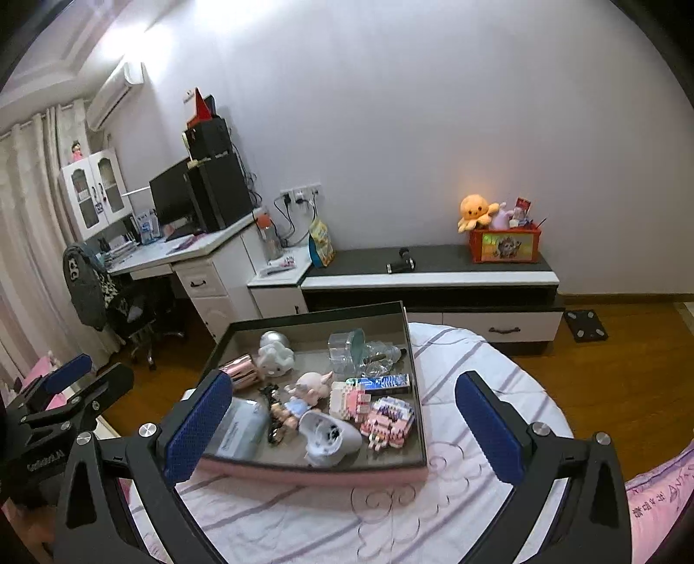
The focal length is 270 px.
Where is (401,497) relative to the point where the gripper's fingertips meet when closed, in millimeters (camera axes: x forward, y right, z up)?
(72, 56, -157)

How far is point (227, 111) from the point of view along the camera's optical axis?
1.156m

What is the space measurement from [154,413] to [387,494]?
1.624 m

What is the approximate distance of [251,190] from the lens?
1423 millimetres

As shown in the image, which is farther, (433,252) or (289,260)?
(289,260)

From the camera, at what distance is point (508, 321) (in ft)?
3.311

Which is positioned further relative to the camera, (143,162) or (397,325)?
(143,162)

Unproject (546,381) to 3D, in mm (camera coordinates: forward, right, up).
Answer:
(892, 913, -373)

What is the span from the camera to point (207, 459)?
22.2 cm

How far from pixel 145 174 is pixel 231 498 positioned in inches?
90.87

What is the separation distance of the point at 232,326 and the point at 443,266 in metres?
0.968

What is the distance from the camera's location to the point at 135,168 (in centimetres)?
153.3

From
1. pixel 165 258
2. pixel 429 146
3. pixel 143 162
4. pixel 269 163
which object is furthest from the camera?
pixel 143 162

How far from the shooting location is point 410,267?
3.738 feet

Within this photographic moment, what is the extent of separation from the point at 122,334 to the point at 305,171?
1.688 meters

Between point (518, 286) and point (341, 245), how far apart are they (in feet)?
3.097

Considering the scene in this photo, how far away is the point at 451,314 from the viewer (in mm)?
1085

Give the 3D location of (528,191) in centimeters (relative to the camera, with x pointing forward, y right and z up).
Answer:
(100.2, 91.5, 51.8)

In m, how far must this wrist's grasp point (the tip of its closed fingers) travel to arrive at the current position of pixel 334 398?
0.172

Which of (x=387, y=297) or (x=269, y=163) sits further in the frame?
(x=269, y=163)

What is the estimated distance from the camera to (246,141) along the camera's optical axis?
1.250 m

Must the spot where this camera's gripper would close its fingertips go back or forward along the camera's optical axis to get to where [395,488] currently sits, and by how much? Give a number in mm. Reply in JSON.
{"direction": "forward", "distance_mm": 82}

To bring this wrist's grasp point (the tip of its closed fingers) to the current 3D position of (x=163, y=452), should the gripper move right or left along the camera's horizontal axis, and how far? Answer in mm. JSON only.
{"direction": "left", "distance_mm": 55}

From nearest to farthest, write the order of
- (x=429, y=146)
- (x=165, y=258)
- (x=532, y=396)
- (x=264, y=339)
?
(x=532, y=396), (x=264, y=339), (x=429, y=146), (x=165, y=258)

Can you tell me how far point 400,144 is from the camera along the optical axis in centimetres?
108.3

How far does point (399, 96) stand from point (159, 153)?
1.668 metres

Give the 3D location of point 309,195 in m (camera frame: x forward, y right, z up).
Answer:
(1.356, -0.172, 0.547)
